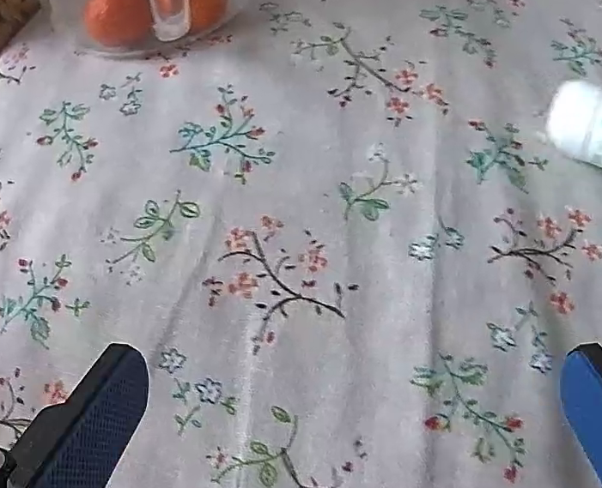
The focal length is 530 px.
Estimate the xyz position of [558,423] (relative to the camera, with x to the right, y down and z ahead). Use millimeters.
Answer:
(95, 70, 174)

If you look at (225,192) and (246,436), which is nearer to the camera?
(246,436)

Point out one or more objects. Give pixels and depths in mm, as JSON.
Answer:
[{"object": "worktop", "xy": [288, 223], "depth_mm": 217}]

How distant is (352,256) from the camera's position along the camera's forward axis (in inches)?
8.25

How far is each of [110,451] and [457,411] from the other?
0.13 meters

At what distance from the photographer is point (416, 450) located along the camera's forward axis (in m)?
0.17

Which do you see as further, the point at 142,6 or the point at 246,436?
the point at 142,6

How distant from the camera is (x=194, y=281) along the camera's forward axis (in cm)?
20.6

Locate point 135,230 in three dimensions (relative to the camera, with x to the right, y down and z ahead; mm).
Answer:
(-71, -5, 217)

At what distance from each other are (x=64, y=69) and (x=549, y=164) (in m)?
0.26

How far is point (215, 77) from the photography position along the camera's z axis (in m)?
0.26

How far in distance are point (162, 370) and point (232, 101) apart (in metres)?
0.13

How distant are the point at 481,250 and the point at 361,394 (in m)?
0.08

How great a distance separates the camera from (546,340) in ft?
0.62

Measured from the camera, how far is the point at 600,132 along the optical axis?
0.21 meters

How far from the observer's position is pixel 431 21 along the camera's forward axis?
27.5 centimetres

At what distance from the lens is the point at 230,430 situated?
0.585ft

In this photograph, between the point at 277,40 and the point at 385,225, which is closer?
the point at 385,225
